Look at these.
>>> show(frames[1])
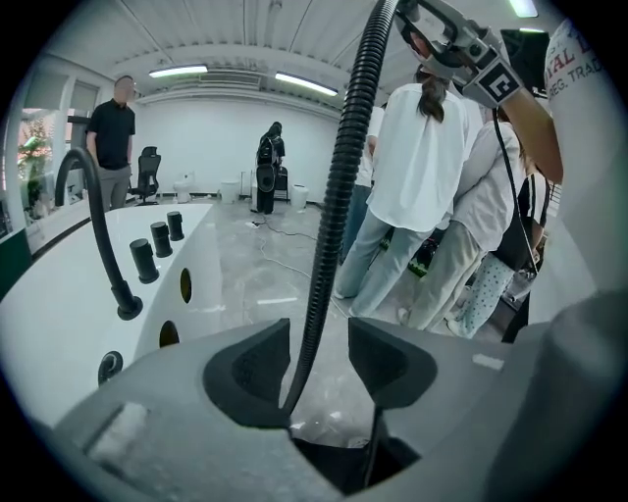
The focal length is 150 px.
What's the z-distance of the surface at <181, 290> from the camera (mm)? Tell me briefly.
About 313mm.
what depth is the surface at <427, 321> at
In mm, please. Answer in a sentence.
Its depth is about 736mm.
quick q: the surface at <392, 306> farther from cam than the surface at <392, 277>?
yes
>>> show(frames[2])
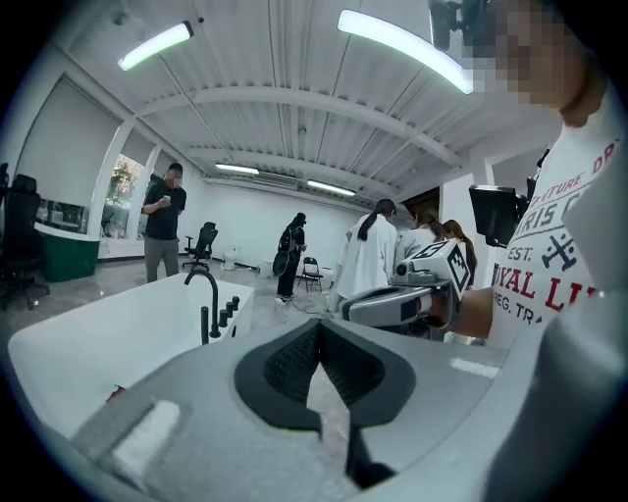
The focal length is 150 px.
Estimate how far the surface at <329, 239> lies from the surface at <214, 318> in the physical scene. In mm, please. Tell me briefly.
Around 4124mm.
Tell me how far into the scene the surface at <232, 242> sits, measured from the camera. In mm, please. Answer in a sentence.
The camera is 4176mm from the surface at <232, 242>.
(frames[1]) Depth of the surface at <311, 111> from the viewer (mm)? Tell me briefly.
About 2868mm from the camera.
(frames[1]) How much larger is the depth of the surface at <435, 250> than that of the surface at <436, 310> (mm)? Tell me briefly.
Something like 845mm.
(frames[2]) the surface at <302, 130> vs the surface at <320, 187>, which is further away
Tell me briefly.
The surface at <320, 187>, I'd say.
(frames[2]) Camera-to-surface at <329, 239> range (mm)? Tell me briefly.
Roughly 4528mm.
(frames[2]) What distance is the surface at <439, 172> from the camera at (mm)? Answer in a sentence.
The surface at <439, 172> sits about 1855mm away.
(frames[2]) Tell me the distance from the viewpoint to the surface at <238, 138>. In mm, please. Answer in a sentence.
The depth is 2357mm.
